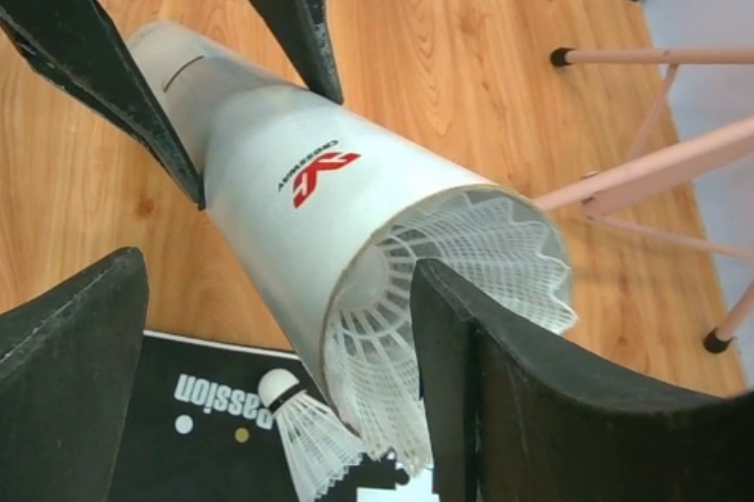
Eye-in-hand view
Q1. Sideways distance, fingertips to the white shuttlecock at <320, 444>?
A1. Right by 17 millimeters

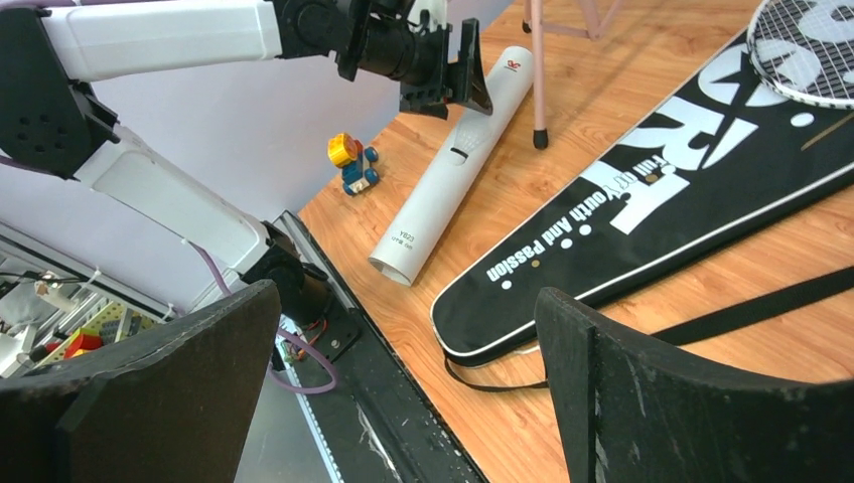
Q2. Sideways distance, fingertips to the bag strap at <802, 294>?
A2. Right by 303 millimeters

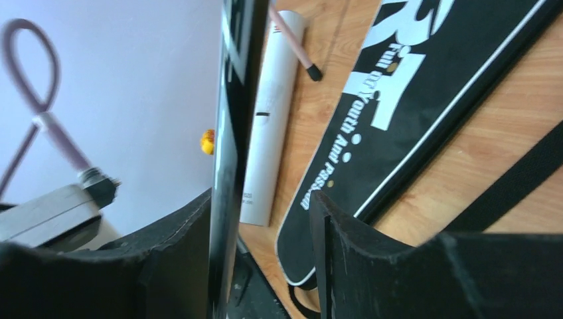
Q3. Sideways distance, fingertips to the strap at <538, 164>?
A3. Right by 180 millimeters

